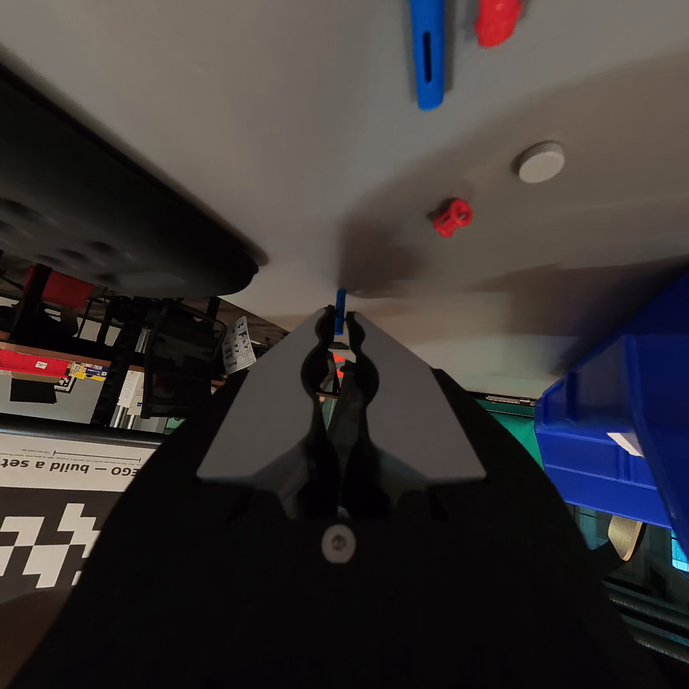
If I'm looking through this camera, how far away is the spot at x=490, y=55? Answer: Approximately 4.7 cm.
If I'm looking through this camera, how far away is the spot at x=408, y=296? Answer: Approximately 14.7 cm.
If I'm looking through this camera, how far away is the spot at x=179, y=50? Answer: Approximately 5.5 cm.
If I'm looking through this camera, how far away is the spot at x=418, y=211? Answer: Approximately 8.6 cm.
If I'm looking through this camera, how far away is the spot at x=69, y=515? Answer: Approximately 40.2 cm.
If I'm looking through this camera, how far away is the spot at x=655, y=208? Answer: Approximately 7.0 cm.
